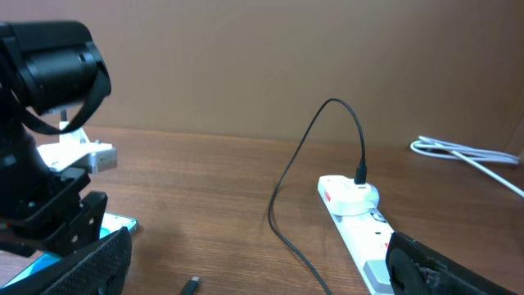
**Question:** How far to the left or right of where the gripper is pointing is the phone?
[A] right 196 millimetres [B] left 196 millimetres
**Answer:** [B]

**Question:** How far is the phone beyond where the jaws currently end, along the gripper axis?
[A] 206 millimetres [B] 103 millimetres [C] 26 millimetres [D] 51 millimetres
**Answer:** [A]

